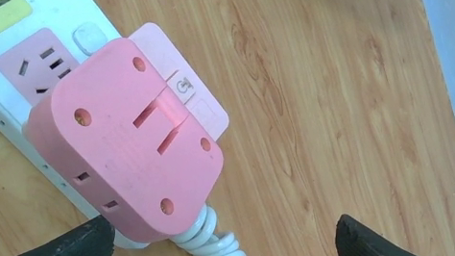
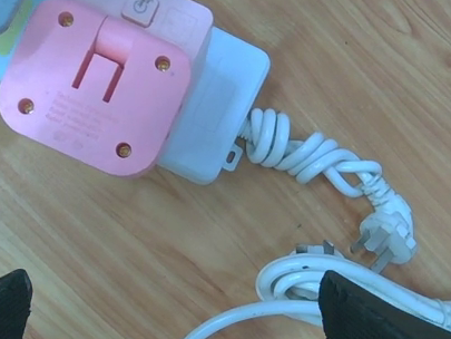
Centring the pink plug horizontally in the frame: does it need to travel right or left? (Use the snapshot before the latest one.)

Right.

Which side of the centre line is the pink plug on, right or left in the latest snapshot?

Left.

